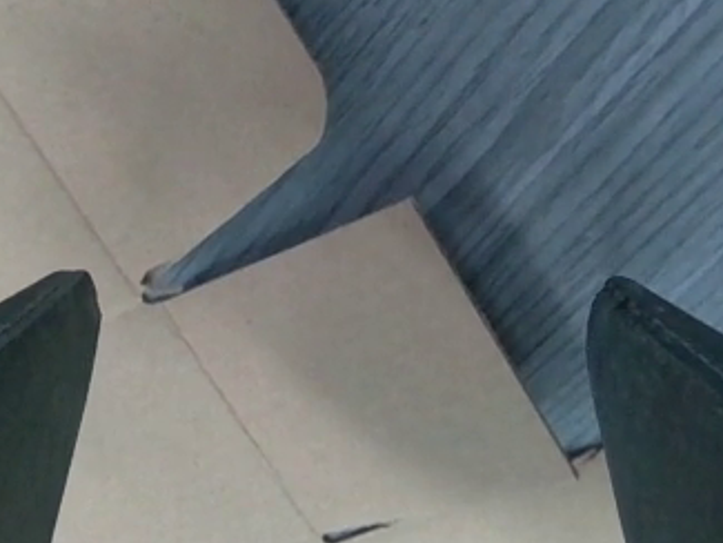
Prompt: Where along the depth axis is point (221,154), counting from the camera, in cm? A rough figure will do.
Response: I'd estimate 16 centimeters.

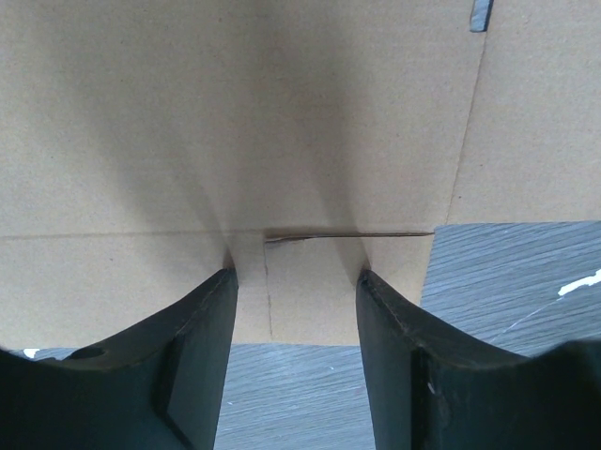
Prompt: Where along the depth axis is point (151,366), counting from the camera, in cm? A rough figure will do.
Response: I'd estimate 7 centimeters.

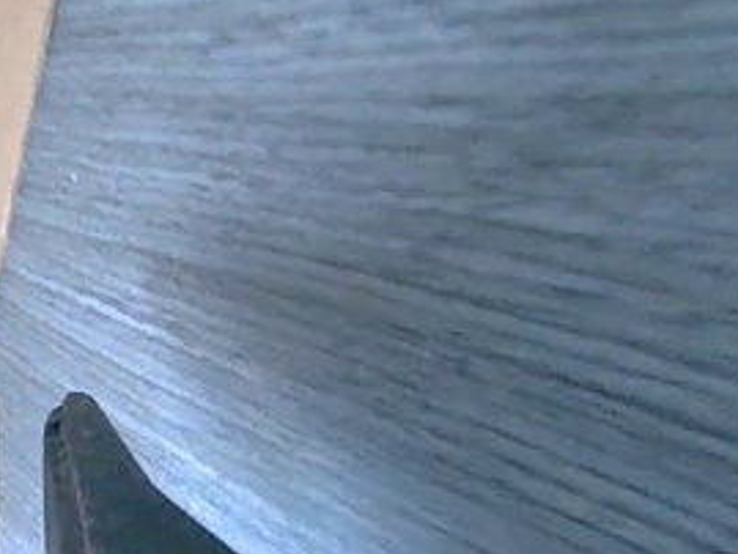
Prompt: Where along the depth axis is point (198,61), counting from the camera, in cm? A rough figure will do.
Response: I'd estimate 14 centimeters.

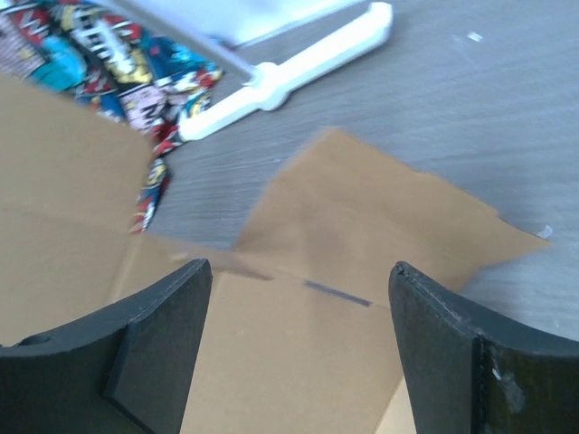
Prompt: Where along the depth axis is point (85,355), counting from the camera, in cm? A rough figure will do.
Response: I'd estimate 7 centimeters.

